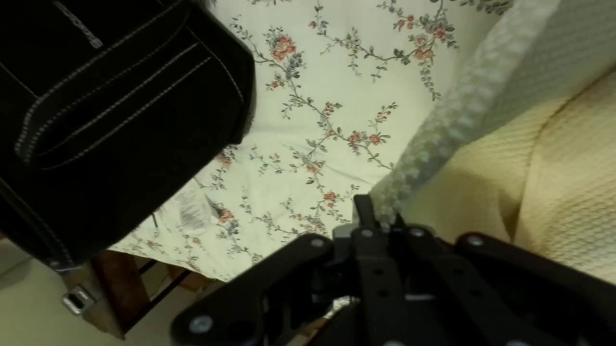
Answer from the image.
farther of the point at 231,303 and the point at 193,227: point at 193,227
measured depth of the point at 320,297 (mm): 122
the point at 302,84 distance to camera (mm): 461
the point at 376,92 depth value (mm): 421
closest between the point at 374,303 and the point at 385,117: point at 374,303
3D dist the point at 302,84 to the point at 193,227 (mm): 382
